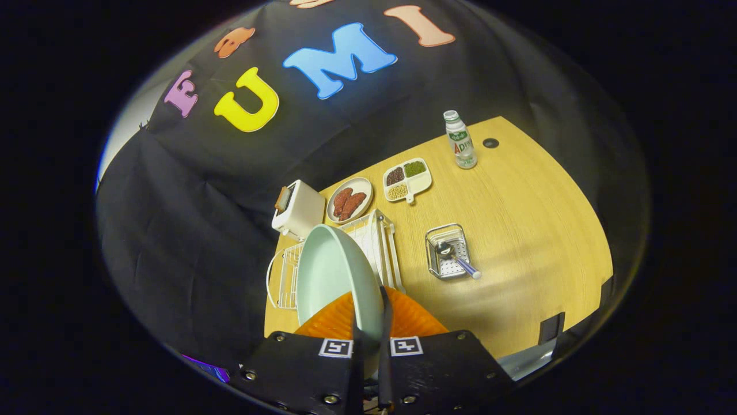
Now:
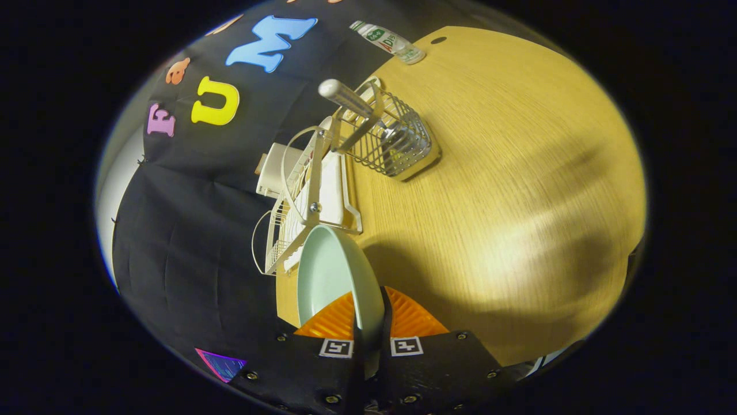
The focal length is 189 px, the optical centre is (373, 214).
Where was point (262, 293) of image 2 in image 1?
[237, 310]
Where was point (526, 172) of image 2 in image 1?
[505, 298]
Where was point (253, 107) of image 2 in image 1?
[284, 128]
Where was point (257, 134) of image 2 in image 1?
[276, 156]
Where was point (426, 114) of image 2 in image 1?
[464, 237]
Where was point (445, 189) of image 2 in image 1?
[466, 296]
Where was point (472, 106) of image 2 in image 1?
[495, 248]
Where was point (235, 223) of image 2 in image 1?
[221, 235]
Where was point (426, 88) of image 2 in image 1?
[467, 207]
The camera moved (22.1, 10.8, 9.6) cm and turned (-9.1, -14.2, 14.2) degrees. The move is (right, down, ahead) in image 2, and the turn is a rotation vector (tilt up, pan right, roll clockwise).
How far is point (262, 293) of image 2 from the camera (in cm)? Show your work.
In image 1: (237, 310)
Lens distortion: too large to triangulate
Estimated depth ~ 82.0 cm
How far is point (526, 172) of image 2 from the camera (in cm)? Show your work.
In image 1: (505, 298)
Lens distortion: too large to triangulate
Estimated depth ~ 10.8 cm
